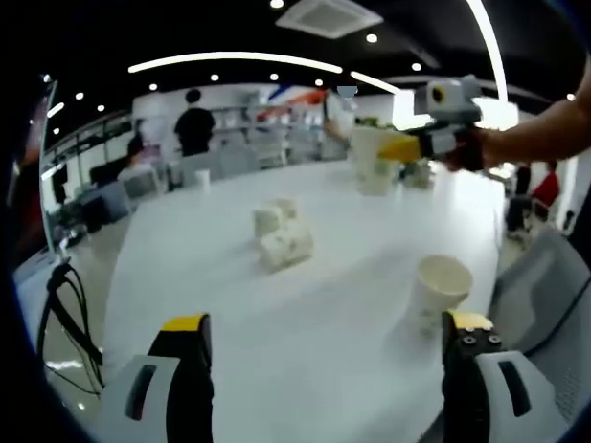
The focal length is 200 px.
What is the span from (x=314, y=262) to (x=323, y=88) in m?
6.52

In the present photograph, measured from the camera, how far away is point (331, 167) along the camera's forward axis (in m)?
1.21

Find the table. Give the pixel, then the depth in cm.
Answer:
(233, 309), 27.1 cm

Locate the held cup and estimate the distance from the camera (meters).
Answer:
(372,156), 0.218 meters

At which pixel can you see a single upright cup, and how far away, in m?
[437, 292], 0.155 m

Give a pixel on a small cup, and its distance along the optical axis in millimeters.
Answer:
(202, 178), 876 millimeters

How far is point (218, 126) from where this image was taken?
4.42m

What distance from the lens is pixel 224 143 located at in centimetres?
462.4

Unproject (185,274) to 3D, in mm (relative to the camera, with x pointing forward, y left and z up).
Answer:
(346, 217, -98)

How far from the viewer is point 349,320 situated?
0.795 ft

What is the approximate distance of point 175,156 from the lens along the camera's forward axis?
2.67m

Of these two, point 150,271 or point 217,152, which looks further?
point 217,152

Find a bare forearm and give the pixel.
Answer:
[539,132]

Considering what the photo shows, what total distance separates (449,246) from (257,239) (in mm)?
434

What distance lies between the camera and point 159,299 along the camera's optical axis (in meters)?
0.28

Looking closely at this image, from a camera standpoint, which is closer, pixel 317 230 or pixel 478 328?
pixel 478 328

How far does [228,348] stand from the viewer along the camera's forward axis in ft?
0.68

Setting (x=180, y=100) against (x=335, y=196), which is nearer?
(x=335, y=196)

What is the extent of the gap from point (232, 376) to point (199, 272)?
22.2 cm

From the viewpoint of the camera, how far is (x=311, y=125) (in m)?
5.24

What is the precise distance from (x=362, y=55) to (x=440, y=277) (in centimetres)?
475.6

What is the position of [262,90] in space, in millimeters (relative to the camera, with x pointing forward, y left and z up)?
(4606, 973, 3487)
